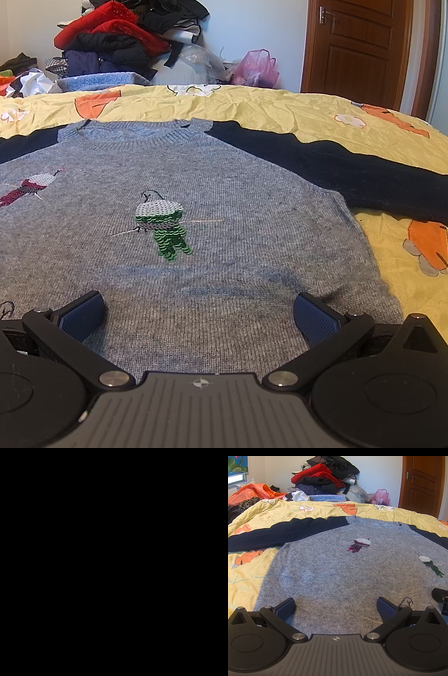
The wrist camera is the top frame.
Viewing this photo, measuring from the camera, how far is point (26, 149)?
0.29 m

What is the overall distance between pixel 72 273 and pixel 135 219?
2.36 inches

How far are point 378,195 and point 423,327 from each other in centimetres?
17.8

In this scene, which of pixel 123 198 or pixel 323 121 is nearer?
pixel 123 198

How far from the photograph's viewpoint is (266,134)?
323 mm

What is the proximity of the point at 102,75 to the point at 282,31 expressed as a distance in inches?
64.91

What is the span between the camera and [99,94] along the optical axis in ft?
1.53

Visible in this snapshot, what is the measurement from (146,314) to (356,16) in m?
2.38

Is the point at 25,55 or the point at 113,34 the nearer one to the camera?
the point at 113,34

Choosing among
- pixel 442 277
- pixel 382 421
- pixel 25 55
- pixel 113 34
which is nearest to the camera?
pixel 382 421

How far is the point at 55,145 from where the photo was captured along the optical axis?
11.73 inches

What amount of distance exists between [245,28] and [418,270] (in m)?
2.15

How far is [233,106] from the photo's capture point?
15.83 inches

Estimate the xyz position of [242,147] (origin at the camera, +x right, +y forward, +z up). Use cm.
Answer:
(2.0, 29.4, 8.1)

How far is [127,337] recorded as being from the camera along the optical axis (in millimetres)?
120

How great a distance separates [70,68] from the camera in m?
1.20

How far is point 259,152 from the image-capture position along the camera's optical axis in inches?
11.21

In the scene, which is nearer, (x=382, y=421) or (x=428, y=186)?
(x=382, y=421)

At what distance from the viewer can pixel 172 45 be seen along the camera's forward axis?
150.4 cm

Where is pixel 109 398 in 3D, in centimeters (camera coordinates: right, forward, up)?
(-2.2, 4.6, -3.5)

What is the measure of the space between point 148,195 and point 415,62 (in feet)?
8.12

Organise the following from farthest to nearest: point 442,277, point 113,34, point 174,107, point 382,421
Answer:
1. point 113,34
2. point 174,107
3. point 442,277
4. point 382,421

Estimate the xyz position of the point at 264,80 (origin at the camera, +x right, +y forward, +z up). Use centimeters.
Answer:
(28.4, 173.2, 95.4)
